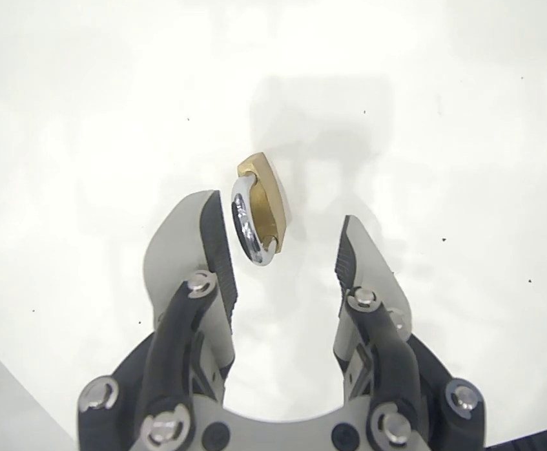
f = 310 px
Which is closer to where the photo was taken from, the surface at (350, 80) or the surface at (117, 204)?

the surface at (350, 80)

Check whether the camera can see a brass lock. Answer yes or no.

yes

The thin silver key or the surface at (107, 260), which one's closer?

There isn't a thin silver key in this view.

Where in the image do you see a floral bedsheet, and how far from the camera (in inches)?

I don't see any floral bedsheet in this image.

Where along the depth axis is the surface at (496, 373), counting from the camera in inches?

7.6 inches

